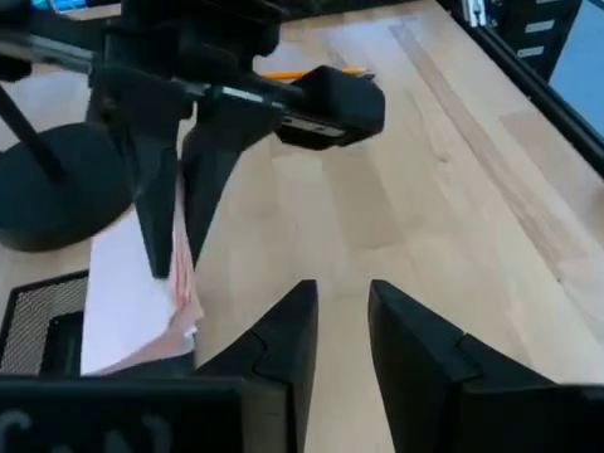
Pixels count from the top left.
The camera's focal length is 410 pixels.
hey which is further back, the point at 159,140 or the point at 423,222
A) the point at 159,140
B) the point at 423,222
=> B
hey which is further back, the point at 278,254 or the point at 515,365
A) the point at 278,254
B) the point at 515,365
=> A
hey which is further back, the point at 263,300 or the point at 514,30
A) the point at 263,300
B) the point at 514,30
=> B
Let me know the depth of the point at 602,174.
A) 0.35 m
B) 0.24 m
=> A
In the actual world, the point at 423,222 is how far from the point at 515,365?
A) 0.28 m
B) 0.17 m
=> A
